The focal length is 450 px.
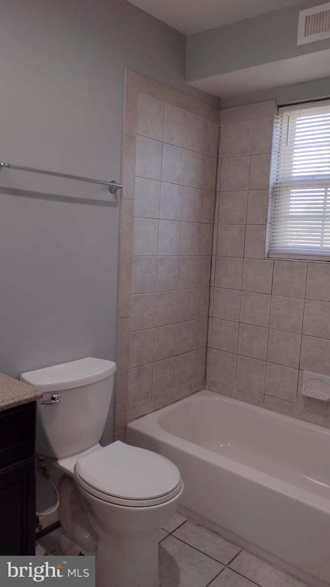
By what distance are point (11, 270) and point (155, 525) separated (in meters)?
1.12

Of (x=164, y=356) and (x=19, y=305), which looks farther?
(x=164, y=356)

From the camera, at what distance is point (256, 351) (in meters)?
2.78

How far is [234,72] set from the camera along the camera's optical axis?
7.74 feet

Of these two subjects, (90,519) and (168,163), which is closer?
(90,519)

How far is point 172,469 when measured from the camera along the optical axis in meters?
1.77

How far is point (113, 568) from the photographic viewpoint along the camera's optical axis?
1.72 metres

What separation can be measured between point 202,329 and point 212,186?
36.6 inches

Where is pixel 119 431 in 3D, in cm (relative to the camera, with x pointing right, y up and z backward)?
(-25, -75, -242)

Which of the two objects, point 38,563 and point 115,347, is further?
point 115,347

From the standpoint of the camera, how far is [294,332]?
8.53 feet

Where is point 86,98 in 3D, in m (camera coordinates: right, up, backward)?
(-0.35, 0.87, -2.01)

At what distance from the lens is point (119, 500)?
5.20ft

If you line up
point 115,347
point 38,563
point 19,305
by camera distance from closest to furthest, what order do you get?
point 38,563, point 19,305, point 115,347

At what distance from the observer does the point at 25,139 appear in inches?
69.8

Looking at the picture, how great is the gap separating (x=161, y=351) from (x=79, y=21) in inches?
67.2

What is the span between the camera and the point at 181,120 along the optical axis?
8.34ft

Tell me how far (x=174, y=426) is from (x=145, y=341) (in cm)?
58

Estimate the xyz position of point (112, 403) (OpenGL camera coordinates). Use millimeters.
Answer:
(-277, -579, -2361)

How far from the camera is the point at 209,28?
2.38m

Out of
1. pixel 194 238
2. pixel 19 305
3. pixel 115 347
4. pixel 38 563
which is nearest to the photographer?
pixel 38 563

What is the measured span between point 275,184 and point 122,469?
1.83m

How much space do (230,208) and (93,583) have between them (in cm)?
212
